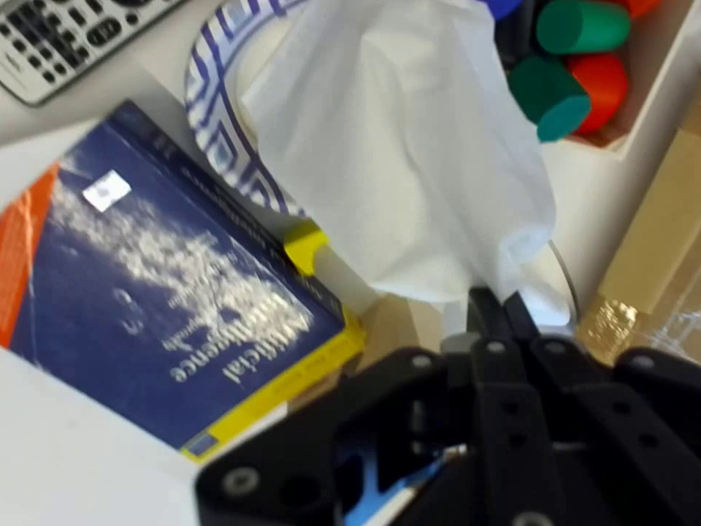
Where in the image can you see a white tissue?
[406, 146]

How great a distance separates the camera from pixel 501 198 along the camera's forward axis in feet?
0.497

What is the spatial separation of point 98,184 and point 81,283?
7.3cm

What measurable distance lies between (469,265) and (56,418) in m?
0.459

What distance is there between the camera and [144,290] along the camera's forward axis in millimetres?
380

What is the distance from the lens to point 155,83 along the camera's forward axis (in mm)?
353

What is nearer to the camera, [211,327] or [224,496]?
[224,496]

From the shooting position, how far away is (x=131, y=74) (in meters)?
0.350

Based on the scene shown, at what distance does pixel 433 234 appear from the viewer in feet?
0.525

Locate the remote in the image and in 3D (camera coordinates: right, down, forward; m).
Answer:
[66, 39], at (-0.164, -0.130, 0.327)

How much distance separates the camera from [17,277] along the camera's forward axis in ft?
1.215

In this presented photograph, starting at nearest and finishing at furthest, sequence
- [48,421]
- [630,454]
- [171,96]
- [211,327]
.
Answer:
1. [630,454]
2. [171,96]
3. [211,327]
4. [48,421]

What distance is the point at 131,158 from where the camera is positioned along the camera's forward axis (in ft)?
1.116

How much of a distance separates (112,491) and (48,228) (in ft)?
1.009

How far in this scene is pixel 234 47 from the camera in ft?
1.135

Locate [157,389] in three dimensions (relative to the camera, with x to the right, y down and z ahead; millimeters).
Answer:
(-145, 95, 418)

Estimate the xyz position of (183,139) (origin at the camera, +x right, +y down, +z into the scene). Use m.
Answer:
(-0.111, -0.083, 0.372)

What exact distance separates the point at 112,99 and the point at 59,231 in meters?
0.091
